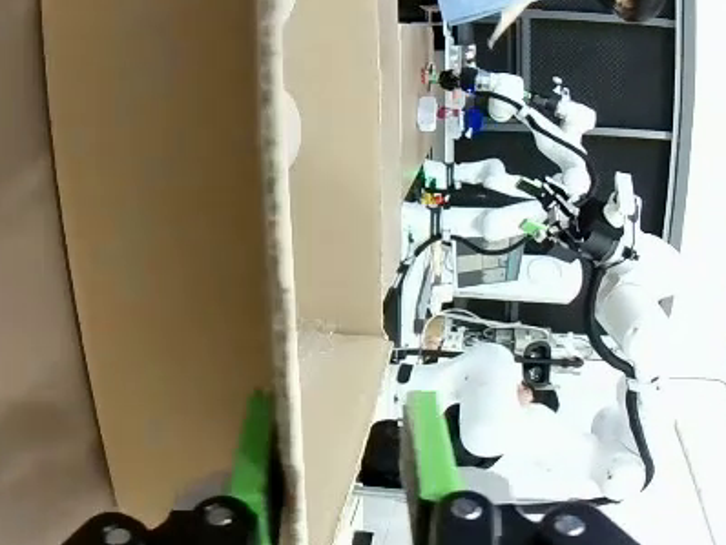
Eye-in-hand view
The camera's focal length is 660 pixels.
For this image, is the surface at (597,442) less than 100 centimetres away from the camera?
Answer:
no
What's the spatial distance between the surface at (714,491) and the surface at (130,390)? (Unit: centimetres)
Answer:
449.5 centimetres
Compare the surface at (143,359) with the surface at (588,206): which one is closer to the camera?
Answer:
the surface at (143,359)
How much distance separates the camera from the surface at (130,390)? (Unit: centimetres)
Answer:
26.2 centimetres
